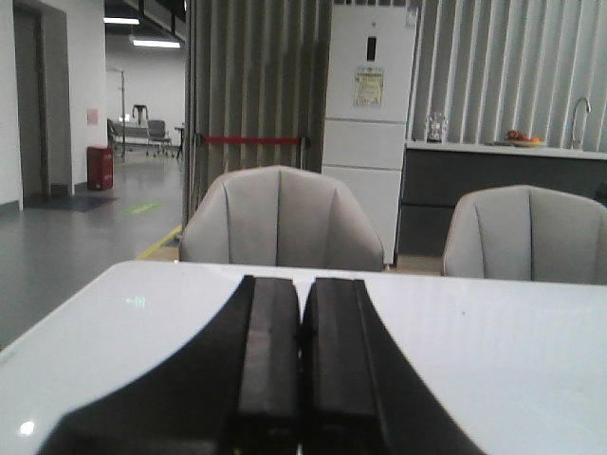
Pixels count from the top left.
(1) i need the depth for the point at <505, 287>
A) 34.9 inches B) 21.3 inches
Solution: A)
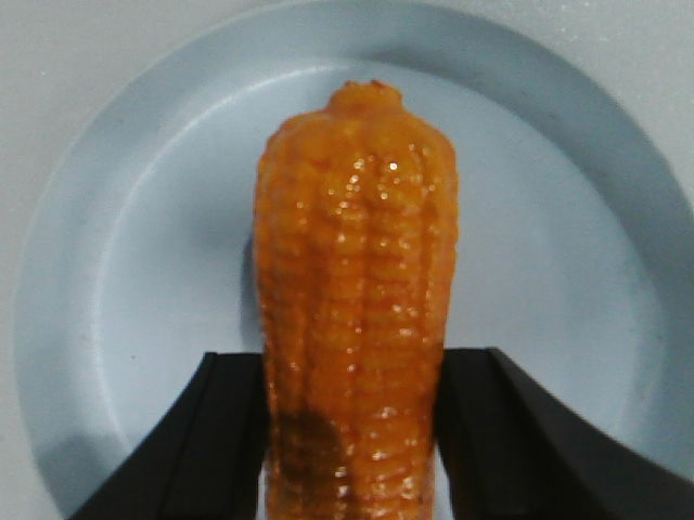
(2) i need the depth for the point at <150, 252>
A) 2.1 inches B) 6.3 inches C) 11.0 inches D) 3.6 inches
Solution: B)
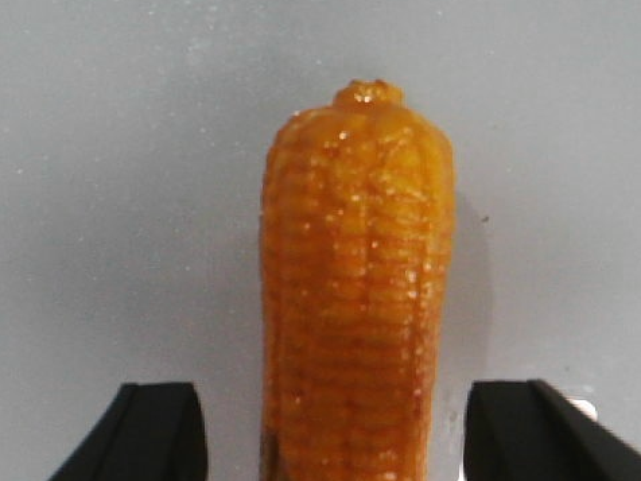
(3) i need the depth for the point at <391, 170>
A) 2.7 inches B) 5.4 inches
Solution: B)
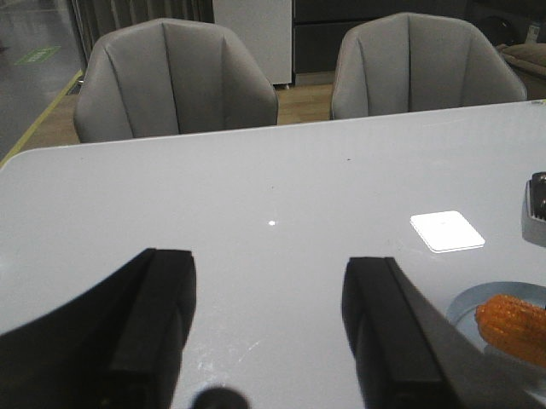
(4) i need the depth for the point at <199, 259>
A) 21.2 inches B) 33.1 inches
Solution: A)
